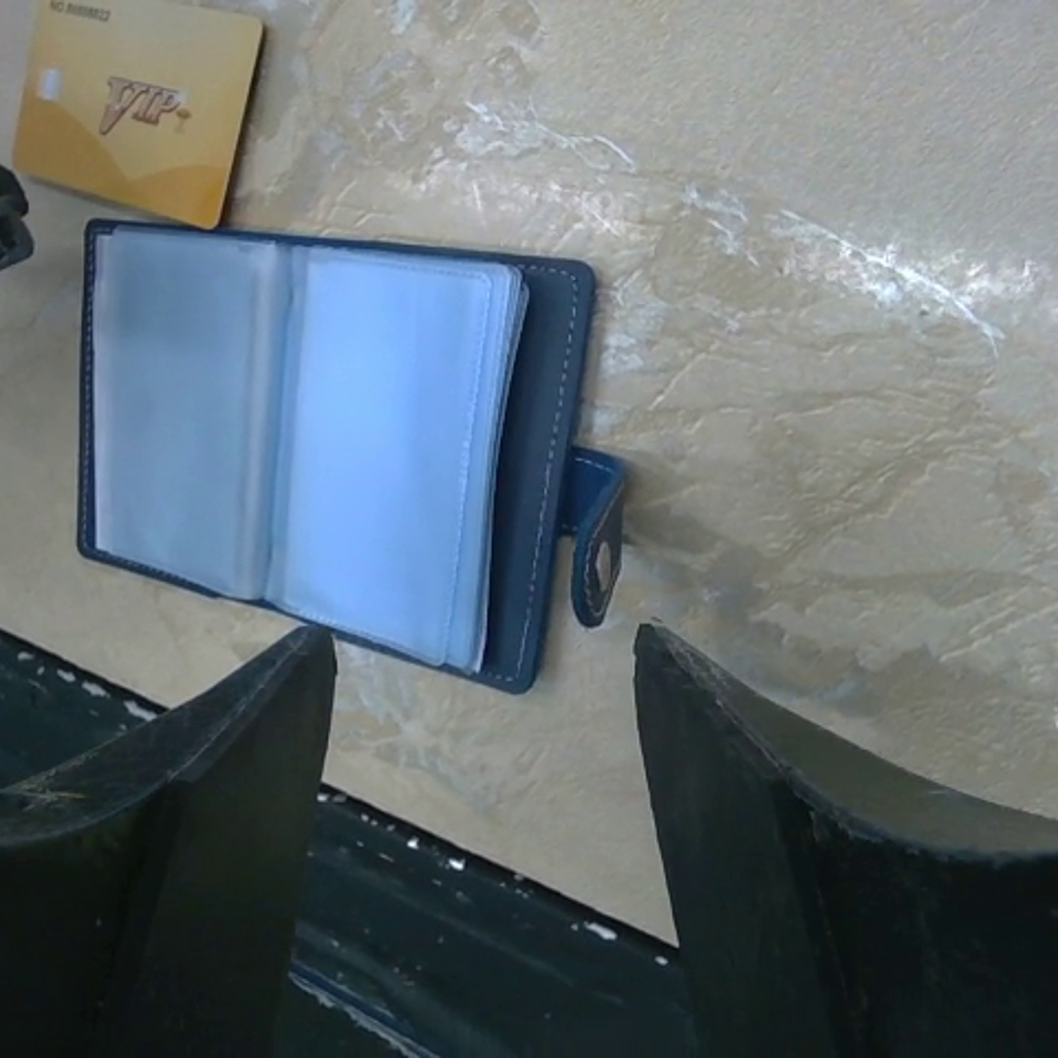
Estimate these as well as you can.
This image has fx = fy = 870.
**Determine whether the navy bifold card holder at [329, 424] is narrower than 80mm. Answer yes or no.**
no

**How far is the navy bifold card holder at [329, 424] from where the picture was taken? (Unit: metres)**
Looks like 0.219m.

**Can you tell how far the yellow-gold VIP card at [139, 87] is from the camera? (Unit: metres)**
Estimated at 0.239m.

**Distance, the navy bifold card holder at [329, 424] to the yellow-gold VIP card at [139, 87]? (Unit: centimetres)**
They're about 11.4cm apart.

